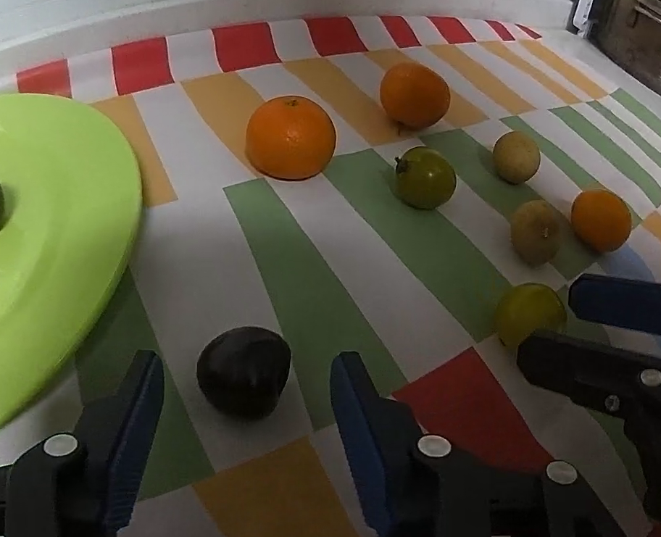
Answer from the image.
Distance (pixel x=326, y=532, the dark purple fruit near x=243, y=371) (centimeters)	5.3
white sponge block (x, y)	white sponge block not visible
3D distance between pixel x=540, y=306 and pixel x=96, y=43 (centimeters)	28.2
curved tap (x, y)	not found
